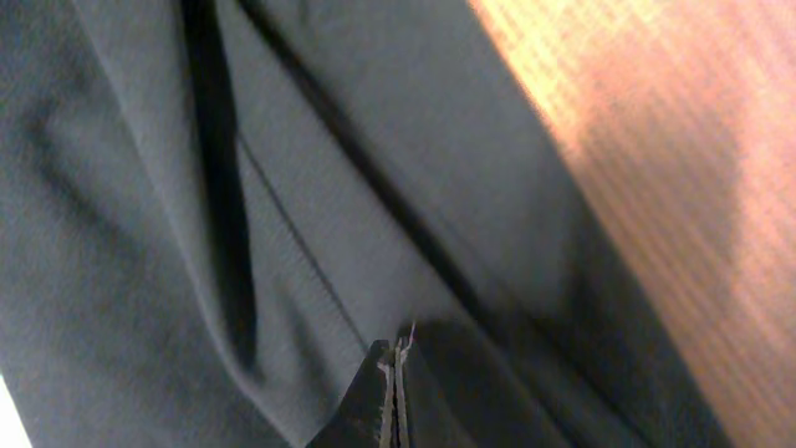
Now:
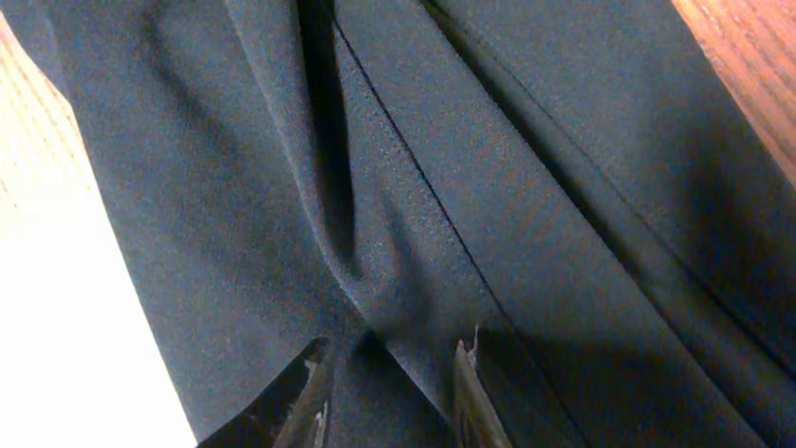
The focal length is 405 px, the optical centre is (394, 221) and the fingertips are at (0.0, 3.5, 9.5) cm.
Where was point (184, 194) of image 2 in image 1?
[75, 305]
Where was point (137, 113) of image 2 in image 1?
[20, 223]
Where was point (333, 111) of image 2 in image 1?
[234, 213]
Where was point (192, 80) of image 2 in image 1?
[85, 180]
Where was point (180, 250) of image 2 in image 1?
[70, 364]
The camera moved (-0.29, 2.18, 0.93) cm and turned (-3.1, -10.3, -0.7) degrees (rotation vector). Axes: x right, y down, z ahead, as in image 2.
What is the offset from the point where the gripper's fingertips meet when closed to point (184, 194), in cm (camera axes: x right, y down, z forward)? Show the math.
In image 1: (75, 305)
Lens distortion: small
Corrected for the turn = (75, 305) rotated by (3.1, 10.3, 0.7) degrees = (181, 271)
Parallax in y = 271 - 194 = 77 px
Pixels from centre = 271 - 221 = 50 px
Depth = (focal length * move down - pixels from centre * move ahead) / parallax = (405 * 2.18 - 50 * 0.93) / 77 = (882.9 - 46.5) / 77 = 836.4 / 77 = 10.9 cm
Right of the camera = (x - centre x) * depth / focal length = (184 - 394) * 10.9 / 405 = -5.7 cm
Down from the camera = (y - centre y) * depth / focal length = (194 - 221) * 10.9 / 405 = -0.7 cm
From the fingertips = (right, down, depth) - fingertips = (-5.7, -0.7, 10.9) - (0.0, 3.5, 9.5) = (-5.7, -4.2, 1.4) cm
Between the fingers? no
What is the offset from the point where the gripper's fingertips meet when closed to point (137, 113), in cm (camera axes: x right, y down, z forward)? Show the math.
In image 1: (20, 223)
Lens distortion: small
Corrected for the turn = (20, 223) rotated by (3.1, 10.3, 0.7) degrees = (137, 199)
Parallax in y = 199 - 113 = 86 px
Pixels from centre = 199 - 221 = -22 px
Depth = (focal length * move down - pixels from centre * move ahead) / parallax = (405 * 2.18 - (-22) * 0.93) / 86 = (882.9 - (-20.46)) / 86 = 903.36 / 86 = 10.5 cm
Right of the camera = (x - centre x) * depth / focal length = (137 - 394) * 10.5 / 405 = -6.7 cm
Down from the camera = (y - centre y) * depth / focal length = (113 - 221) * 10.5 / 405 = -2.8 cm
From the fingertips = (right, down, depth) - fingertips = (-6.7, -2.8, 10.5) - (0.0, 3.5, 9.5) = (-6.7, -6.3, 1.0) cm
Between the fingers? no
